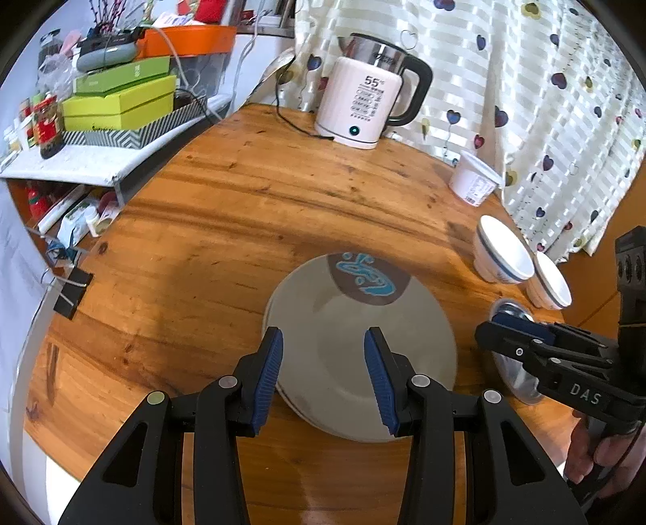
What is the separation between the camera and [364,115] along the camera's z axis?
0.40 metres

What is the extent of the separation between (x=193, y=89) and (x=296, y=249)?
532 millimetres

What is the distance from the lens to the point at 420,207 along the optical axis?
370 millimetres

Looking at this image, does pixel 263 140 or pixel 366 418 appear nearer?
pixel 366 418

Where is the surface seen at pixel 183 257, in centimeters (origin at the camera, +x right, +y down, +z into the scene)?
(-12.4, -1.1, 20.1)

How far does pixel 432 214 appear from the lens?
36.9 centimetres

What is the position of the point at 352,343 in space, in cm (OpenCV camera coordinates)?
(2.2, 5.1, 16.6)

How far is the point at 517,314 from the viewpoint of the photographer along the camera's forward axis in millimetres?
227

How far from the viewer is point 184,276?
0.19 metres

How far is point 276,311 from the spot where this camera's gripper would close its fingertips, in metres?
0.04

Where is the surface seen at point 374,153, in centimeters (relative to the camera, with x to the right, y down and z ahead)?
(11.2, -24.3, 46.7)

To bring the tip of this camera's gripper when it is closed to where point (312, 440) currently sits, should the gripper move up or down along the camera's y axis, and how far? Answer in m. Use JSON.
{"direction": "down", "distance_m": 0.081}

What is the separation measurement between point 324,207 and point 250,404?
256 mm

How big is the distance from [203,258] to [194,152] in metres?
0.21

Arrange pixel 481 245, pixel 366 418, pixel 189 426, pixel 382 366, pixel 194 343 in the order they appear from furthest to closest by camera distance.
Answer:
pixel 481 245 > pixel 194 343 > pixel 366 418 > pixel 382 366 > pixel 189 426

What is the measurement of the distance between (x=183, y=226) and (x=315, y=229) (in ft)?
0.46

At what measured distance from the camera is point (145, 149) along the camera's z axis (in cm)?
29.7

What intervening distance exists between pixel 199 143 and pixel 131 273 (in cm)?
25.8

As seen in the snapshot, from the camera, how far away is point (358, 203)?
0.32m

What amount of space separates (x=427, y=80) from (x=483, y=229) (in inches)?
14.31

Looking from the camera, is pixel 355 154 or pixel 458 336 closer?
pixel 458 336

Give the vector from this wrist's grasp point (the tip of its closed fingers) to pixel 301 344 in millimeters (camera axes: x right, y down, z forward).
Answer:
(-12, 12, 21)

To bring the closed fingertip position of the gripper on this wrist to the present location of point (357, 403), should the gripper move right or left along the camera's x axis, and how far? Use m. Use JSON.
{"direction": "right", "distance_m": 0.023}

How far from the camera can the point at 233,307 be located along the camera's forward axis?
0.615 ft

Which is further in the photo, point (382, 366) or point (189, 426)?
point (382, 366)

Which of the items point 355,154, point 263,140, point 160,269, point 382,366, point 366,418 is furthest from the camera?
point 355,154

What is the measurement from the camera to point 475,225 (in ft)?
1.32
